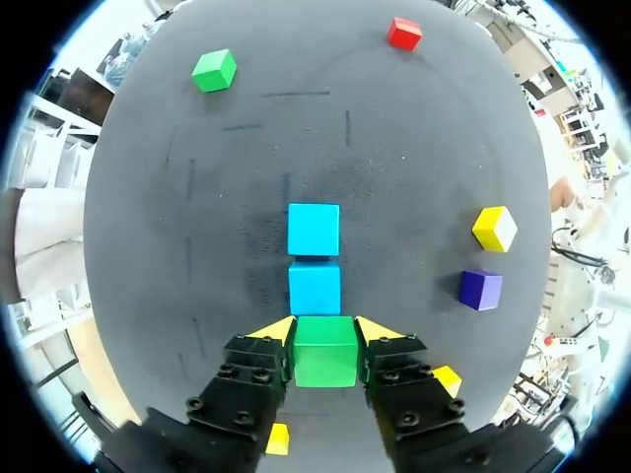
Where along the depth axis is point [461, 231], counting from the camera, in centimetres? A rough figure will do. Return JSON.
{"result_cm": 16}
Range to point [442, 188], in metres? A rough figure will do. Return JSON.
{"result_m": 0.16}
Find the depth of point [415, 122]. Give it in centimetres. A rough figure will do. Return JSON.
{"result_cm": 15}
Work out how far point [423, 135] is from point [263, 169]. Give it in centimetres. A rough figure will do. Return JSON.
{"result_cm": 14}
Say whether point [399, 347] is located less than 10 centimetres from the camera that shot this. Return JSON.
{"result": true}
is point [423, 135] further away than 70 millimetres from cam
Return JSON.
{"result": true}
